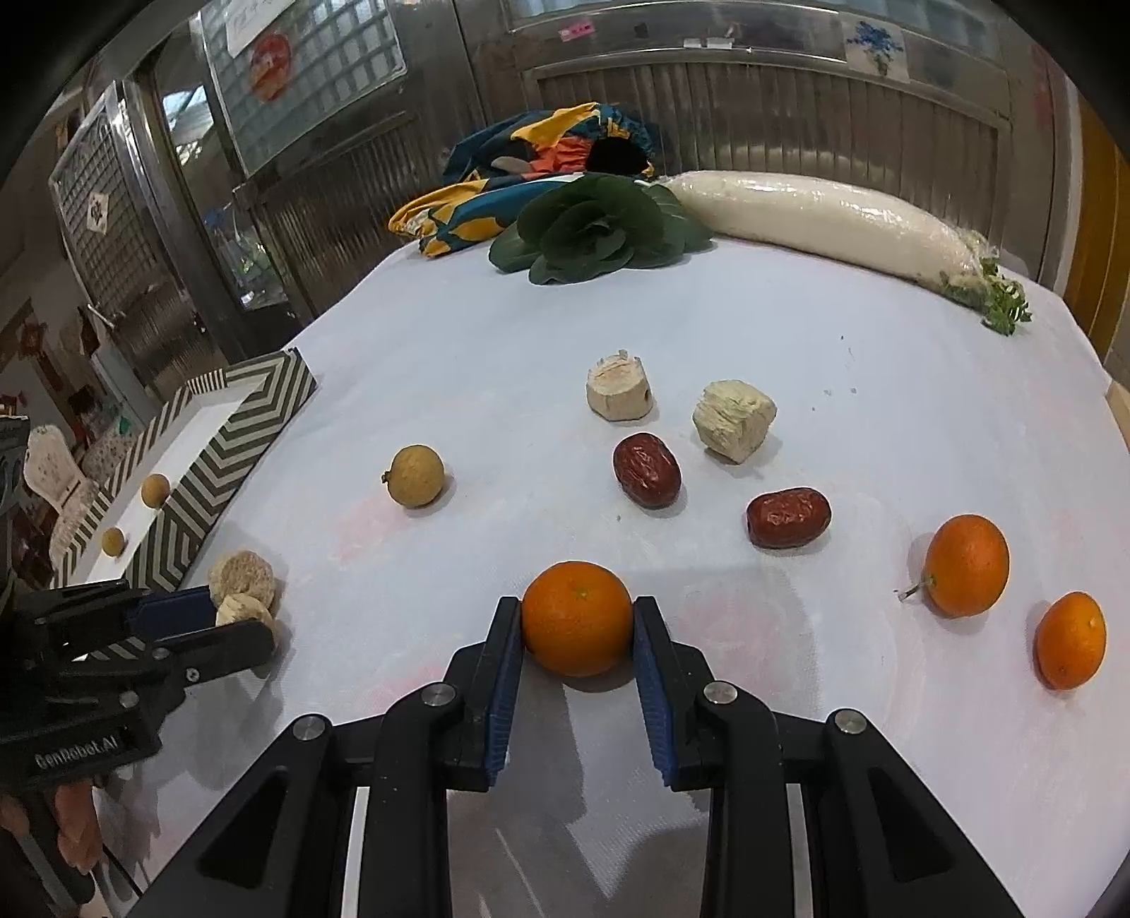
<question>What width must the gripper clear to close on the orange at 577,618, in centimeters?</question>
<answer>3 cm</answer>
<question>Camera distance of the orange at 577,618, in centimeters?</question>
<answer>11 cm</answer>
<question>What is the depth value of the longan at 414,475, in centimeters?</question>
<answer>16 cm</answer>
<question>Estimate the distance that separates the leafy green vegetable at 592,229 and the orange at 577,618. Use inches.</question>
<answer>12 in</answer>
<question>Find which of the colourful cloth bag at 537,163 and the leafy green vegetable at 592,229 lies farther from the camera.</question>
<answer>the colourful cloth bag</answer>
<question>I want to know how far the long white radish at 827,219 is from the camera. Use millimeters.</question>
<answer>241 mm</answer>
